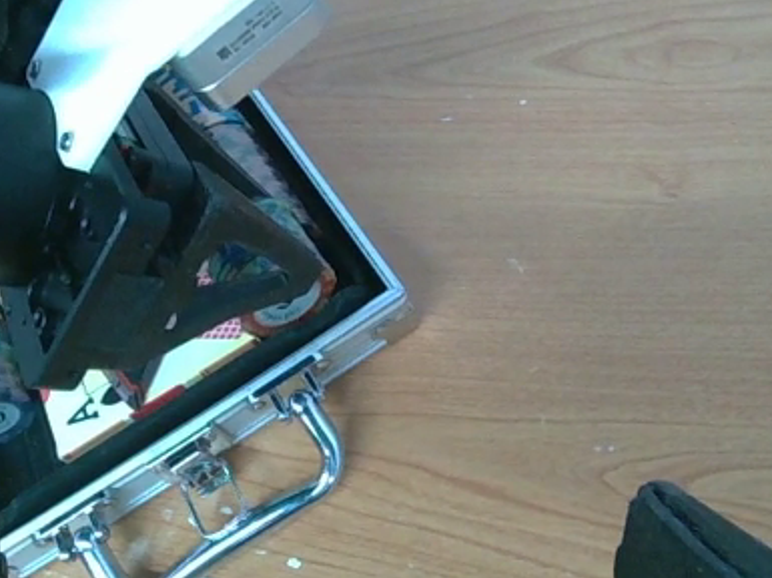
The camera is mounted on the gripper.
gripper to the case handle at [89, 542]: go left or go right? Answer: left
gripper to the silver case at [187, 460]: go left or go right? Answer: left
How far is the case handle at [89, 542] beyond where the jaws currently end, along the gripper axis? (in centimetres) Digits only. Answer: 13.1
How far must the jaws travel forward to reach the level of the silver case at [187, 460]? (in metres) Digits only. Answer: 0.146
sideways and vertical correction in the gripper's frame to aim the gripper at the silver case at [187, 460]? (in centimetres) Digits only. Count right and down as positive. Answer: (-4.6, 13.2)
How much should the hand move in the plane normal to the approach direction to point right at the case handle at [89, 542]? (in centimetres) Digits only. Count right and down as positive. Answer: (-8.2, 15.9)
